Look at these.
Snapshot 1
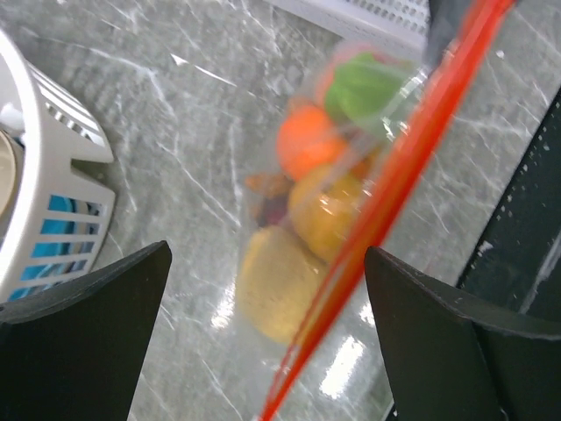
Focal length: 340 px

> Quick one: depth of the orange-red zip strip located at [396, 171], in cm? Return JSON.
{"value_cm": 13.2}
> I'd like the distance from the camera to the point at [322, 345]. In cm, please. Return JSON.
{"value_cm": 38.2}
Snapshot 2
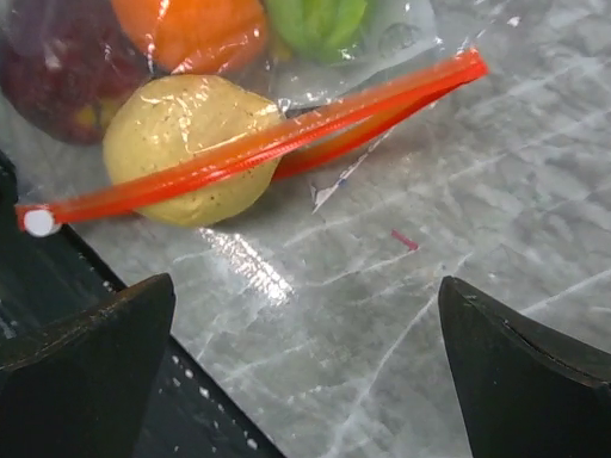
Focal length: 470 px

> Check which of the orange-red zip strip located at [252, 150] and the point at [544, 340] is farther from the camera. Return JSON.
{"value": "orange-red zip strip located at [252, 150]"}
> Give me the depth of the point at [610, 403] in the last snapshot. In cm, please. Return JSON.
{"value_cm": 6.1}
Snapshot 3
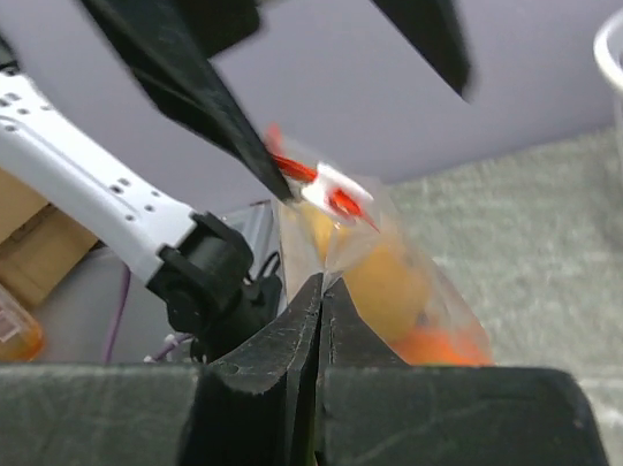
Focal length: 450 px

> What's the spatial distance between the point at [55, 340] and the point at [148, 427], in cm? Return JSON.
{"value_cm": 68.8}
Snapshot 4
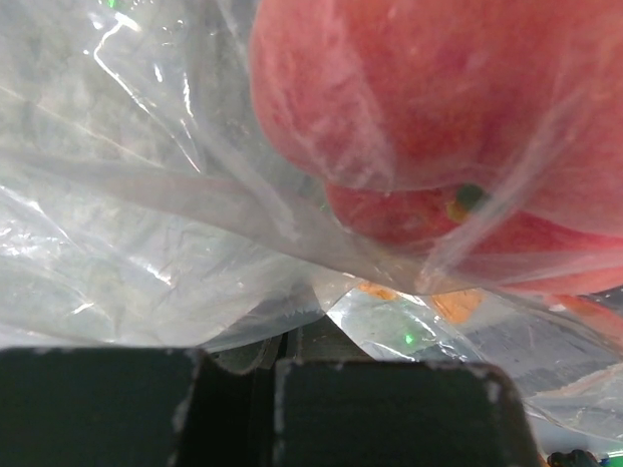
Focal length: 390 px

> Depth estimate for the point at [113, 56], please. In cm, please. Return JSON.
{"value_cm": 10.2}
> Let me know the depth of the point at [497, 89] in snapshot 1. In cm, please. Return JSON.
{"value_cm": 38.7}
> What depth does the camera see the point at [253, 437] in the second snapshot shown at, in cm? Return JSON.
{"value_cm": 25.6}
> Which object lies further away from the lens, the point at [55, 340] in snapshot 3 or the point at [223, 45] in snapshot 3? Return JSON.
{"value": "point at [55, 340] in snapshot 3"}
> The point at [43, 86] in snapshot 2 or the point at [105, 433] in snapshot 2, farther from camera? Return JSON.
{"value": "point at [43, 86] in snapshot 2"}
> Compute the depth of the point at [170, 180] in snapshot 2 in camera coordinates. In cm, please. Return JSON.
{"value_cm": 21.0}
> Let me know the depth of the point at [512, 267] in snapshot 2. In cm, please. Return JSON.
{"value_cm": 23.8}
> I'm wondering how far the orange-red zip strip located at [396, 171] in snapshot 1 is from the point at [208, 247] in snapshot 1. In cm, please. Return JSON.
{"value_cm": 30.8}
